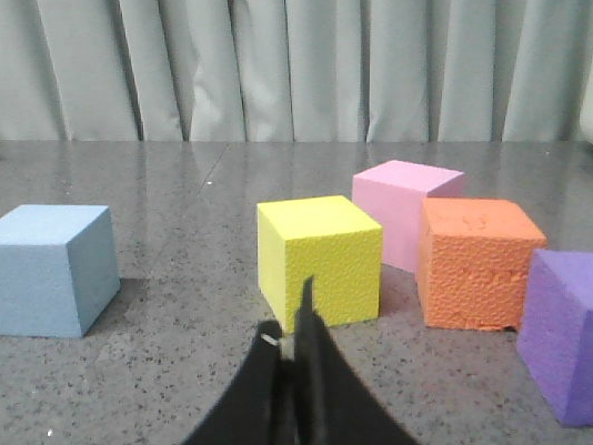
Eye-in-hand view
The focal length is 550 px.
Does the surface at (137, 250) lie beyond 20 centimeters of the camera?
Yes

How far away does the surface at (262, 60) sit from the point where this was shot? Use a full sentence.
The surface at (262, 60) lies at roughly 74.1 centimeters from the camera.

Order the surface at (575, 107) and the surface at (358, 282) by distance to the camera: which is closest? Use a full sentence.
Comparing how far the surface at (575, 107) and the surface at (358, 282) are from the camera, the nearer is the surface at (358, 282).

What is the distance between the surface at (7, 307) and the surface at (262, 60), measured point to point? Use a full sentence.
The surface at (262, 60) lies at a distance from the surface at (7, 307) of about 52.1 centimeters.

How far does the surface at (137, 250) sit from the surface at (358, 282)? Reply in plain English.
Straight-line distance, the surface at (358, 282) to the surface at (137, 250): 19.5 centimeters.

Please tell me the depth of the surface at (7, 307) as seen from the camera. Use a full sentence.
The z-distance from the camera to the surface at (7, 307) is 31.1 centimeters.

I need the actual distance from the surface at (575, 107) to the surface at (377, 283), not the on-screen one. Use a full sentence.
The vector from the surface at (575, 107) to the surface at (377, 283) has a length of 57.5 centimeters.

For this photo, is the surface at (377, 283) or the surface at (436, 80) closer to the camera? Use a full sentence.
For the surface at (377, 283) versus the surface at (436, 80), closer to the camera is the surface at (377, 283).

